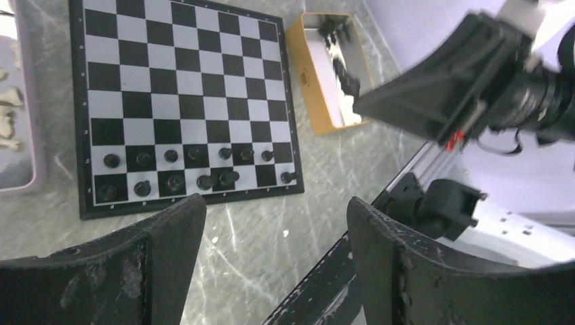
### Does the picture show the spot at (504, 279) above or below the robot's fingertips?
below

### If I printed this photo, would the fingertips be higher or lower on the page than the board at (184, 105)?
lower

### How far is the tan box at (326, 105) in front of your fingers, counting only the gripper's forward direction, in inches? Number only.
10.6

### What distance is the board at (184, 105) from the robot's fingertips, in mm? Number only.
268

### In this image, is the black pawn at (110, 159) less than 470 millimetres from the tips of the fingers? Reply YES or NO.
YES

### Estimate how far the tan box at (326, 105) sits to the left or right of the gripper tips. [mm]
right 64

